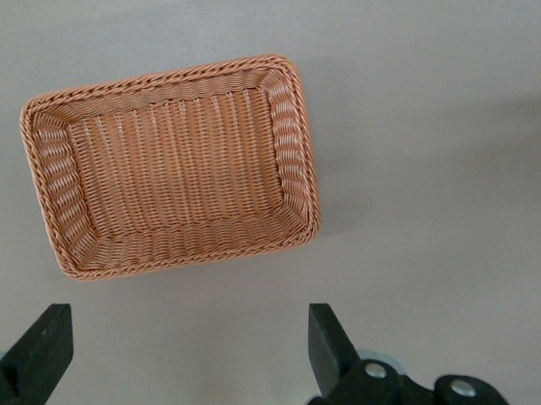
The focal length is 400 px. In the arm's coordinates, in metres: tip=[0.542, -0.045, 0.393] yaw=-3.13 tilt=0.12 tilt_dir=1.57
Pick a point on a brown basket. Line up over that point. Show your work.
Brown basket: pixel (179, 167)
Where the gripper would land: (209, 148)
Error right in the image: about -0.041 m
Error up in the image: about -0.026 m
Image right, in the arm's axes = (cos(yaw), sin(yaw)) = (cos(-3.13), sin(-3.13)) = (-1.000, -0.012)
Image up, in the arm's axes = (-sin(yaw), cos(yaw)) = (0.012, -1.000)
Move = error right * image right + error up * image up = -0.041 * (-1.000, -0.012) + (-0.026) * (0.012, -1.000) = (0.041, 0.026) m
Goal = tip + move = (0.542, -0.045) + (0.041, 0.026) = (0.583, -0.019) m
Length of the move = sqrt(0.041^2 + 0.026^2) = 0.049 m
Lined up already (within 0.02 m)? 0.049 >= 0.02, so no
